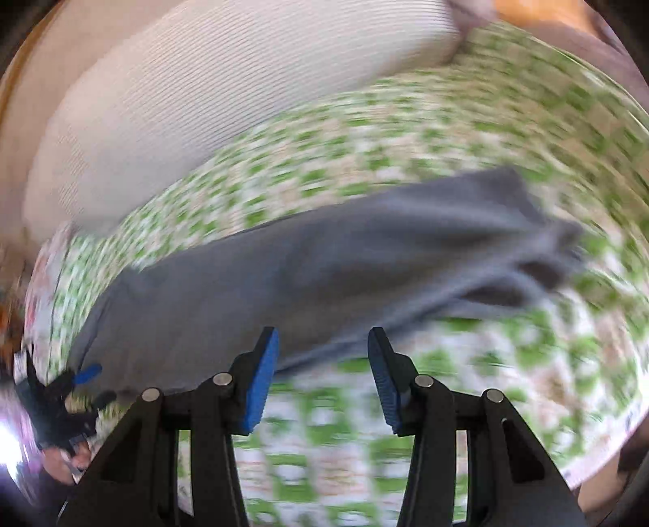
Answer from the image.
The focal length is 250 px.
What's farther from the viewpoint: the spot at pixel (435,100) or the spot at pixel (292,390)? The spot at pixel (435,100).
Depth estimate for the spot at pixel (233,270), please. Approx. 0.236 m.
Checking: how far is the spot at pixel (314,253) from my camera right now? Approx. 0.198 m.
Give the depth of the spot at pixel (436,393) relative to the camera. Approx. 0.066 m.
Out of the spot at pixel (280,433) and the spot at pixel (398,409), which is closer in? The spot at pixel (398,409).
